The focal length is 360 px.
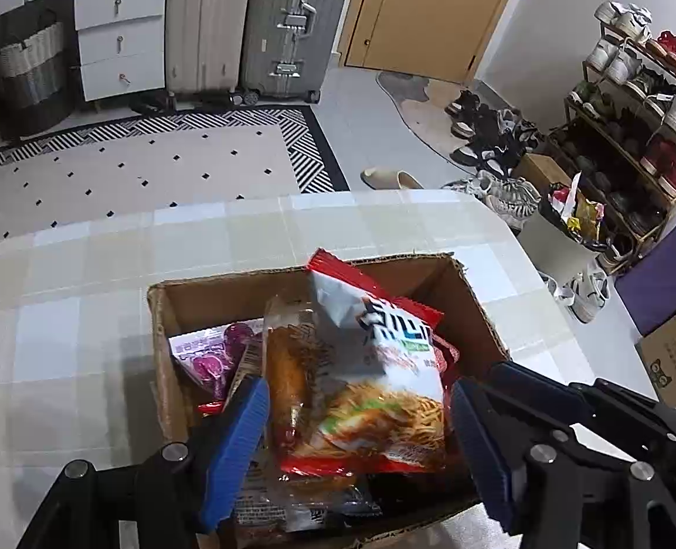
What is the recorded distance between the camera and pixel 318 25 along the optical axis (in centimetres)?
129.6

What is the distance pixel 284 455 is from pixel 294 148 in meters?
1.355

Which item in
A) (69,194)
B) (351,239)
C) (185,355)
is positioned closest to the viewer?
(185,355)

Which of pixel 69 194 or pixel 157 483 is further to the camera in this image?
pixel 69 194

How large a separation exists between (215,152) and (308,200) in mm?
1007

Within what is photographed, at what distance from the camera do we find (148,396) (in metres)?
0.236

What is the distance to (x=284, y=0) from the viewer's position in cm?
114.6

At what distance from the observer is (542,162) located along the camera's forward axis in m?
1.467

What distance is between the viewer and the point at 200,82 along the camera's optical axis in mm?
1404

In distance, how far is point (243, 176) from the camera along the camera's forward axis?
1.195 metres

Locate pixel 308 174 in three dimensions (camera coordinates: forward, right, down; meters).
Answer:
(1.271, -0.108, -0.361)

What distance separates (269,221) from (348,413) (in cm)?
27.5

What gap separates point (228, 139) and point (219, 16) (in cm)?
56.7

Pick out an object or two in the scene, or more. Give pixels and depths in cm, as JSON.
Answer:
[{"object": "shared cardboard box", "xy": [181, 326], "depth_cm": 21.5}]

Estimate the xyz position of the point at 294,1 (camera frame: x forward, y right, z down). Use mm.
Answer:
(1159, -196, -1121)

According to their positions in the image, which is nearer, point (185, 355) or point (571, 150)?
point (185, 355)

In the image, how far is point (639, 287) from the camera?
4.131 ft

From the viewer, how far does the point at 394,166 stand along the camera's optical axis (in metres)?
1.455
